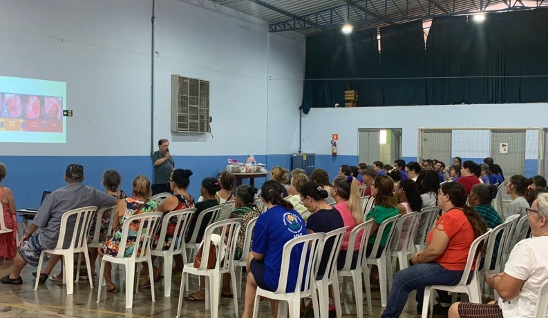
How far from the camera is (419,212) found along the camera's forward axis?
4.79 metres

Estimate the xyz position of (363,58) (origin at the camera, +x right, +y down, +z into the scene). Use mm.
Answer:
(2480, -2787, 14690)

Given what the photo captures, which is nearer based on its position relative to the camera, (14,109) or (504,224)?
(504,224)

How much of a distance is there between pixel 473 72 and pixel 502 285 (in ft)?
38.3

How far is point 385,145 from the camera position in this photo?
46.8ft

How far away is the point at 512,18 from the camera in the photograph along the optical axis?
12807 millimetres

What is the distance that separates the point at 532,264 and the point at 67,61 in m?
8.30

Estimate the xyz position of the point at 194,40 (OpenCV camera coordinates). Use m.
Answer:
(-1.74, -2.61, 11.64)

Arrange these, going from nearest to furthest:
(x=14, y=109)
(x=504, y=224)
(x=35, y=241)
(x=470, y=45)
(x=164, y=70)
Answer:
1. (x=504, y=224)
2. (x=35, y=241)
3. (x=14, y=109)
4. (x=164, y=70)
5. (x=470, y=45)

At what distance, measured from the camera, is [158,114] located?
10.8 meters

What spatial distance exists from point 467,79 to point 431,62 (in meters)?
1.04

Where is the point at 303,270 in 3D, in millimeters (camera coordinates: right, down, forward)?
(190, 732, 3453)

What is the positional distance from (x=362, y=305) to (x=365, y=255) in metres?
0.40

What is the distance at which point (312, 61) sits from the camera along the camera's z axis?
15520 mm

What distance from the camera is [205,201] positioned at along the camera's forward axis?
4.98 m

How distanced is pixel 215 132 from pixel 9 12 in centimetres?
524

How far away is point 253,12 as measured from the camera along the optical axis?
13144mm

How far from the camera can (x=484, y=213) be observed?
4434mm

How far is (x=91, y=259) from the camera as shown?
210 inches

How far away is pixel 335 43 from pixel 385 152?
3449mm

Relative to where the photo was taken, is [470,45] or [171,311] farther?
[470,45]

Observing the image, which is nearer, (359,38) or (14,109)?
(14,109)

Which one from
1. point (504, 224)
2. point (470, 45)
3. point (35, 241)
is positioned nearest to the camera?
point (504, 224)
